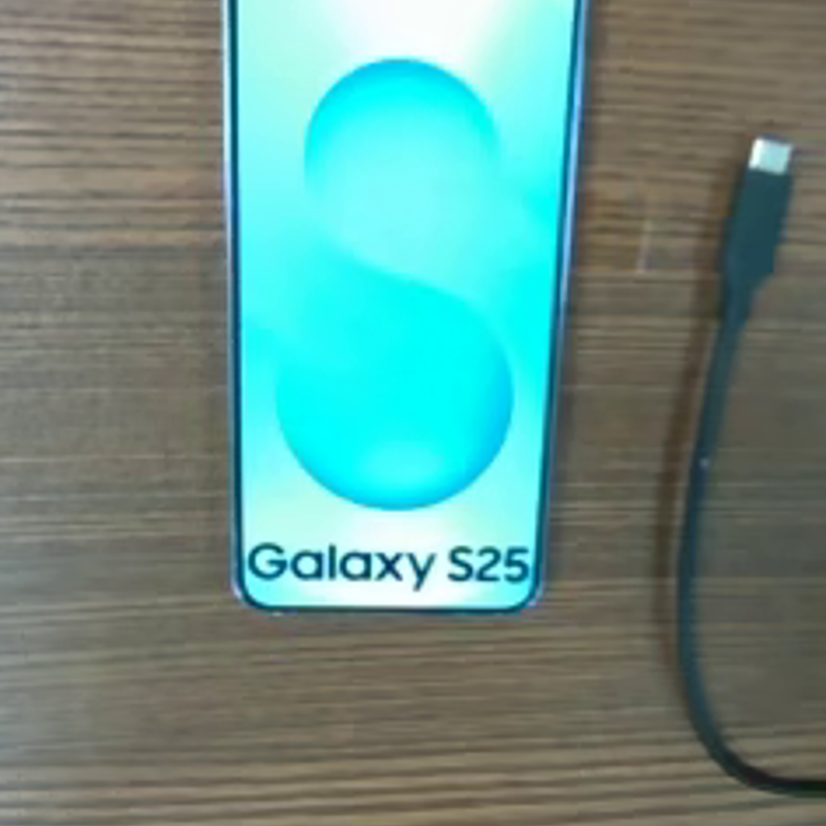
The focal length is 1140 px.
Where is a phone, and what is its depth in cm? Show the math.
Location: (404, 19)
Edges: (232, 259), (568, 259)
Size in pixels = 568 - 232 = 336 px
True size ≈ 7.0 cm
Depth = focal length × true size / size in pixels = 1140 × 7.0 / 336 = 23.8 cm
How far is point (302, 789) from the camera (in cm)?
28.3
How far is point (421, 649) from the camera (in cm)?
27.7
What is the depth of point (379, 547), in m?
0.258
